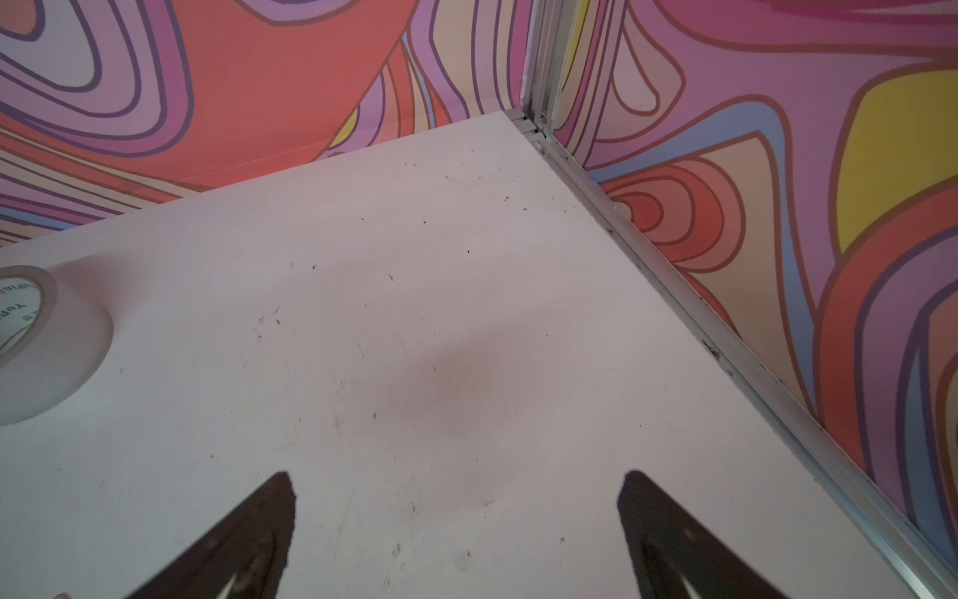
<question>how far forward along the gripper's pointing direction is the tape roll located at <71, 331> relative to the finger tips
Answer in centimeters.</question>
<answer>About 14.0 cm</answer>
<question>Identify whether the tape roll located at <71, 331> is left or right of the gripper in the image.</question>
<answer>Left</answer>
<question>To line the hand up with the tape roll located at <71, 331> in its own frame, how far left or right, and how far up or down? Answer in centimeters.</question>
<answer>28.4 cm to the left, 3.9 cm down</answer>
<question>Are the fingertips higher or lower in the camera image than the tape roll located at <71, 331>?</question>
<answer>Lower</answer>
